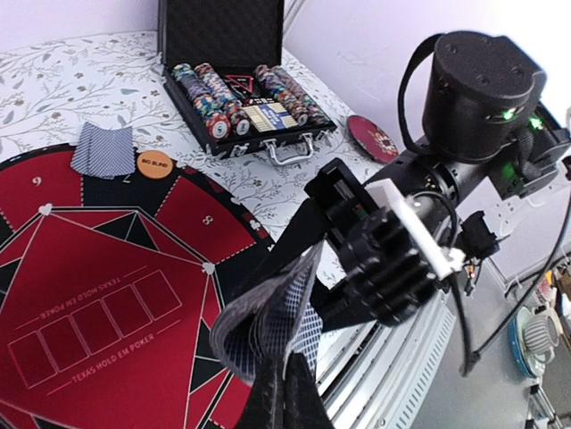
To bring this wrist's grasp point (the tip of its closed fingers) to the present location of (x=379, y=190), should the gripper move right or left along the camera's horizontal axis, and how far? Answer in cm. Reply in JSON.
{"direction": "right", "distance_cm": 4.9}

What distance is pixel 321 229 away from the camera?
0.166 meters

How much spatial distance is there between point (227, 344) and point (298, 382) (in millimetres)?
77

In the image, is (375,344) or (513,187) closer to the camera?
(513,187)

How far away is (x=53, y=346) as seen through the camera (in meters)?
0.206

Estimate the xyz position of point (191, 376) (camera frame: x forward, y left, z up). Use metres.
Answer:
(0.257, 0.089, -0.161)

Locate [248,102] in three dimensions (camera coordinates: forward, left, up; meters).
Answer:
(0.527, 0.062, 0.196)

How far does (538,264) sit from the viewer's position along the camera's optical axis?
611 millimetres

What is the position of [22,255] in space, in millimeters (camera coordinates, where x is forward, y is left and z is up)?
(231, 267, -46)

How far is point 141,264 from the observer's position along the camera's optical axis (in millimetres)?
298

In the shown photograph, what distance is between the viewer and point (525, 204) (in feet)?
1.303

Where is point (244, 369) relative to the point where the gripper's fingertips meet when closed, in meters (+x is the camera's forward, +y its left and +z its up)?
(0.045, 0.020, -0.028)

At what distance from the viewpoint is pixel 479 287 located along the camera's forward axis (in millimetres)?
604

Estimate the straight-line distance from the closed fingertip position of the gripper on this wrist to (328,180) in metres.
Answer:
0.109

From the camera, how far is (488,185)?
655 millimetres

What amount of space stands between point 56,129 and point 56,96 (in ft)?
0.252

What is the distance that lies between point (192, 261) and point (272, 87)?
1.291 ft

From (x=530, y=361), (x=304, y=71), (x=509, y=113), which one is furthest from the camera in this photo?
(x=304, y=71)

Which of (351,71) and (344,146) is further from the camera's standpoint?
(351,71)

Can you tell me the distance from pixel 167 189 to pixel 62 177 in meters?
0.137

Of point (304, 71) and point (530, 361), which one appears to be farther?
point (304, 71)

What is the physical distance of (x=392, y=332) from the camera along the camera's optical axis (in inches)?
16.09

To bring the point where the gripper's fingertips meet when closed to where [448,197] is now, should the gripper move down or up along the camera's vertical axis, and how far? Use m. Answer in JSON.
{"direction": "up", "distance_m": 0.060}

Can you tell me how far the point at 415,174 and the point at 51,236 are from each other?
0.344 meters

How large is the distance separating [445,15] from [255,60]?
0.481 metres

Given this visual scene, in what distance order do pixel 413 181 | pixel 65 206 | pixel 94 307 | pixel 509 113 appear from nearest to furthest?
pixel 509 113, pixel 413 181, pixel 94 307, pixel 65 206

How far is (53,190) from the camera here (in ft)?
0.931
